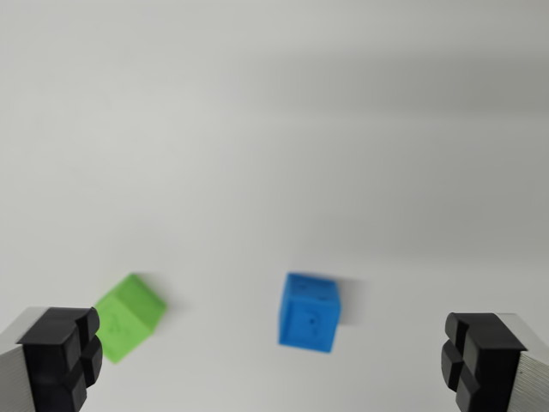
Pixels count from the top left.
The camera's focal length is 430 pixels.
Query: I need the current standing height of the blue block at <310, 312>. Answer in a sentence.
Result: It stands 2.1 inches high.
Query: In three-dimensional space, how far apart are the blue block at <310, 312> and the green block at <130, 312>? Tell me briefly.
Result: Approximately 6.8 inches.
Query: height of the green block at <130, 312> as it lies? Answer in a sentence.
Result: It's 2.1 inches tall.
